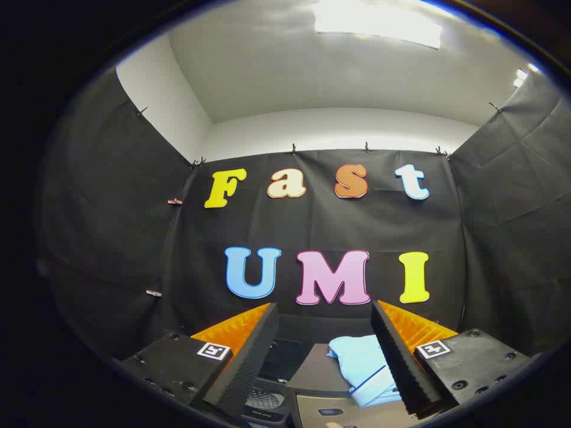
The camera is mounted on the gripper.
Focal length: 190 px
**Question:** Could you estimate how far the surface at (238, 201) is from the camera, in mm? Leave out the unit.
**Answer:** 1191

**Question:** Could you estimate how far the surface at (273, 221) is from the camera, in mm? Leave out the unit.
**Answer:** 1063

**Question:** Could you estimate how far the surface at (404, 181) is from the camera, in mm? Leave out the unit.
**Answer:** 1005

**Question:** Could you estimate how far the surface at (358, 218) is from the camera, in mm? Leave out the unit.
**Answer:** 962

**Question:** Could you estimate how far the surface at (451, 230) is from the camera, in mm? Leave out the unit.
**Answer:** 783

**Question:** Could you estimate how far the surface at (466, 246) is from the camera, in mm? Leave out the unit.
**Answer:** 701

